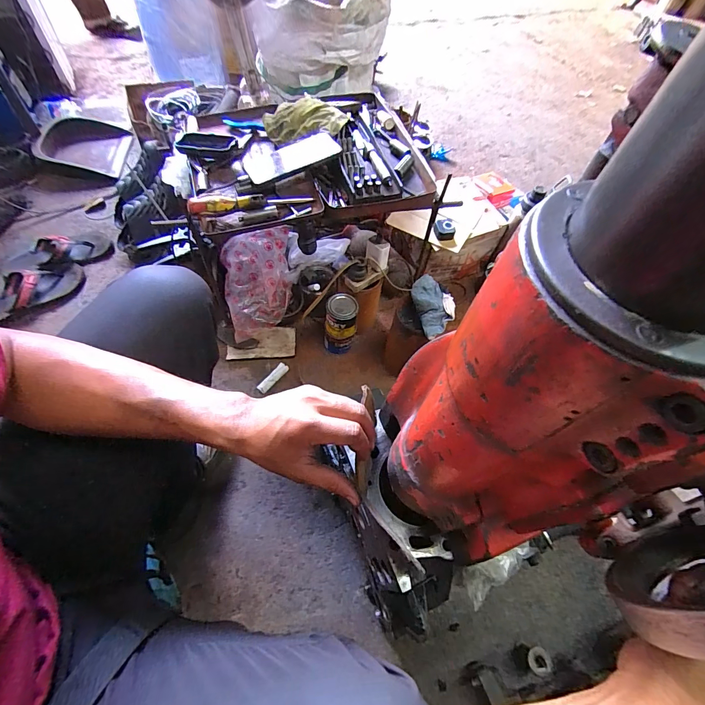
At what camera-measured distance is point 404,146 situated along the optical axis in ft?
2.323

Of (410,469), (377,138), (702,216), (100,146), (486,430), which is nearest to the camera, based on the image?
(702,216)

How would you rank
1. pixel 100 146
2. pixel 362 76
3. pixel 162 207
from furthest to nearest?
pixel 100 146, pixel 362 76, pixel 162 207

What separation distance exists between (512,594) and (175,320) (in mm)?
945

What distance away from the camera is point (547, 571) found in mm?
687

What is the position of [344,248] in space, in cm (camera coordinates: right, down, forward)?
(-1.9, -25.8, 90.2)

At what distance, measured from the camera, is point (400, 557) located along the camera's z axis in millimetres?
396

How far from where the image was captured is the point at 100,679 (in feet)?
1.001

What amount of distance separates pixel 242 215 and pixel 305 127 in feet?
0.779

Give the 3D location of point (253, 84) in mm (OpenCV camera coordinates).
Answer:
(-217, -588, 796)

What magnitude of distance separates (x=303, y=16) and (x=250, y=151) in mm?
401

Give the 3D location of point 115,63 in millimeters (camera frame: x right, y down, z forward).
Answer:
(-1073, -1306, 1642)

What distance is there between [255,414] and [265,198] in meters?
0.411

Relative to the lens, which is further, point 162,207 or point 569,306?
point 162,207

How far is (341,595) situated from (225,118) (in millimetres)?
944

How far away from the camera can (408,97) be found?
1648 millimetres

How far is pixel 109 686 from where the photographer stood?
30.4cm

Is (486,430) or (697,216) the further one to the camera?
(486,430)

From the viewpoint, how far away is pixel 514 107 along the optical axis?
4.930 feet

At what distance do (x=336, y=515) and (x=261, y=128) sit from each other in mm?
786

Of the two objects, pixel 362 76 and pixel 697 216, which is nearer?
pixel 697 216

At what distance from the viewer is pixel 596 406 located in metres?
0.129

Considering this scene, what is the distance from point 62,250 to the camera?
993 millimetres
